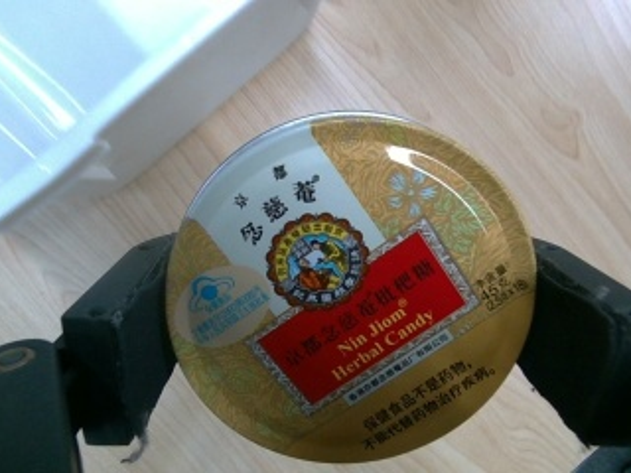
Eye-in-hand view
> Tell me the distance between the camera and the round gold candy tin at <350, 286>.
About 69 mm
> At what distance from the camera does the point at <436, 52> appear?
About 248 mm
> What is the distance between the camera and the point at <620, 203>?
About 273 mm
